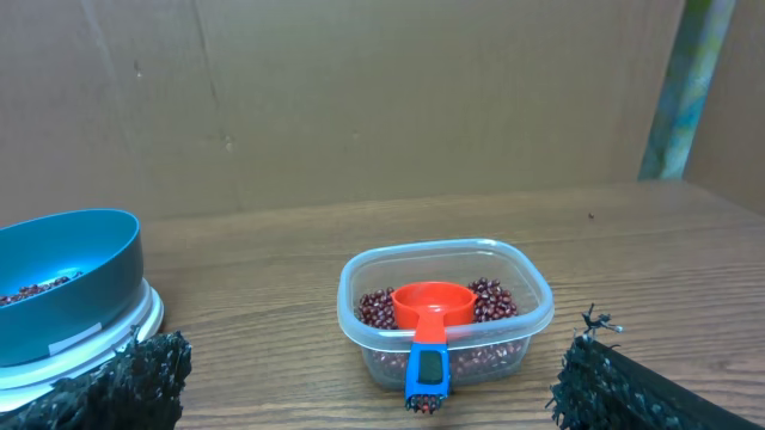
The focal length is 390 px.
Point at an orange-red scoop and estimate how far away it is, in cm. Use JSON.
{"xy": [432, 300], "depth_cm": 33.1}
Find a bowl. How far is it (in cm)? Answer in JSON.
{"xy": [65, 244], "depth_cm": 39.5}
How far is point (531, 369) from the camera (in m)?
0.31
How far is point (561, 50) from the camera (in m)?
0.55
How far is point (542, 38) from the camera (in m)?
0.54
